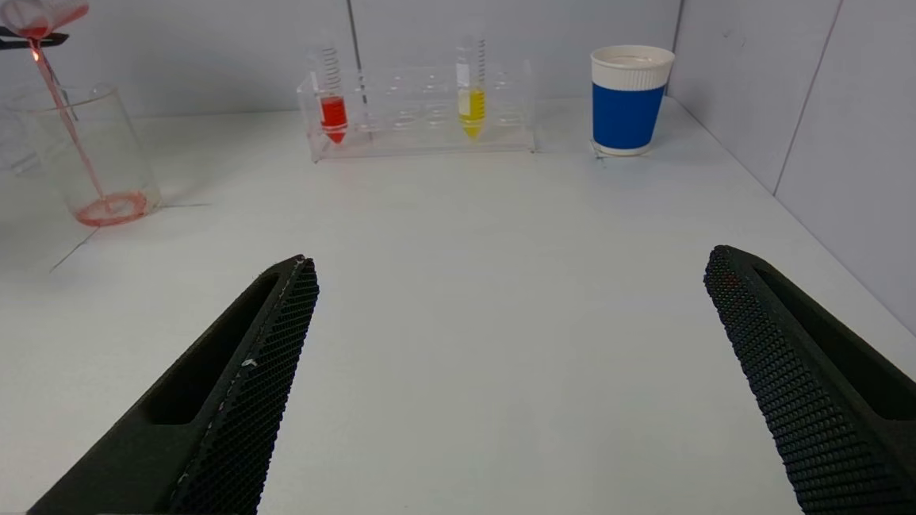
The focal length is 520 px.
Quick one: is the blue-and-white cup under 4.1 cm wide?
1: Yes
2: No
2
